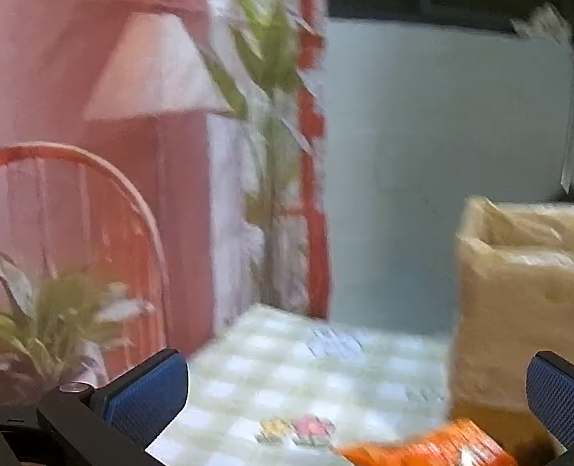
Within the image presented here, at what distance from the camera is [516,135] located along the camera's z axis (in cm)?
161.1

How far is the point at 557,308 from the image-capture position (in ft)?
1.174

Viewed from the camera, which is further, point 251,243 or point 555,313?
point 251,243

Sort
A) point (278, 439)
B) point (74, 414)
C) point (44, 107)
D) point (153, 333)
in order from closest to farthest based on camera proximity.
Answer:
point (74, 414) → point (44, 107) → point (278, 439) → point (153, 333)

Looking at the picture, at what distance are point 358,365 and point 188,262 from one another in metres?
0.255

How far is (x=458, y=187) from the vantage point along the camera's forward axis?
5.118 feet

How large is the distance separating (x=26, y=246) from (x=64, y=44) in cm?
19.0

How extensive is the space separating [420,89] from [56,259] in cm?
119.5

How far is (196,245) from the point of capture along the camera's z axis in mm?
710

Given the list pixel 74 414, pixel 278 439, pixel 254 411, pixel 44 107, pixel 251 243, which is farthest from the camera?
pixel 251 243

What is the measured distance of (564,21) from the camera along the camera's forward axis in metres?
1.589

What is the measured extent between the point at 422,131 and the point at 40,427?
1476 millimetres

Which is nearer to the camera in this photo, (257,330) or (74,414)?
(74,414)

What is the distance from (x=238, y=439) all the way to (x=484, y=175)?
1321 mm

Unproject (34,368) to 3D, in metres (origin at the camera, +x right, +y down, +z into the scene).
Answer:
(-0.249, 0.130, 0.471)

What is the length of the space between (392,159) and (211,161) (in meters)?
0.834

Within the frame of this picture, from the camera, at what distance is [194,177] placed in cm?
68.8

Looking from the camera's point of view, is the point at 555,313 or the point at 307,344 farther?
the point at 307,344

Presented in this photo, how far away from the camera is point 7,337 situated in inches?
17.33

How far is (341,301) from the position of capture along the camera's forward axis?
1483mm

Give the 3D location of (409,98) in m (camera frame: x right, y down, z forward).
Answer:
(0.334, -0.373, 1.426)

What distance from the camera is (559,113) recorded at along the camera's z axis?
1667mm

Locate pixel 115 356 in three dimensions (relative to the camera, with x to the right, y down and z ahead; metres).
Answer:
(-0.198, 0.139, 0.582)
